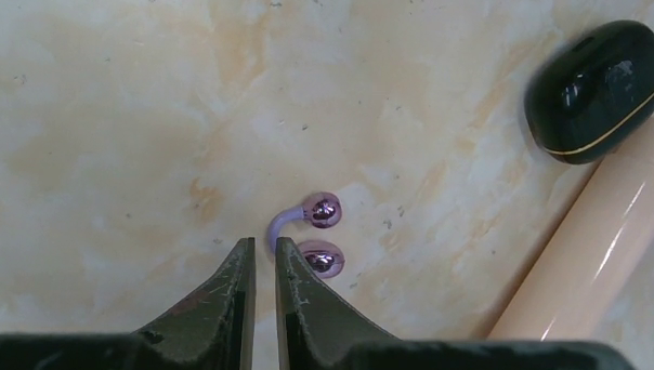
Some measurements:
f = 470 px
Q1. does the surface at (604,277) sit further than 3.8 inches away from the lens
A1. Yes.

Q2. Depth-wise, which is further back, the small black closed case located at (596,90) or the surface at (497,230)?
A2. The surface at (497,230).

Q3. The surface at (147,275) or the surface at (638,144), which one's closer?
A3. The surface at (147,275).

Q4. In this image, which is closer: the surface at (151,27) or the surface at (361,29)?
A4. The surface at (151,27).

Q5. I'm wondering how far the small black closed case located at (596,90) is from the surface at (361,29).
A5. 3.6 inches.

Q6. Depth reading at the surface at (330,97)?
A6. 6.2 inches.

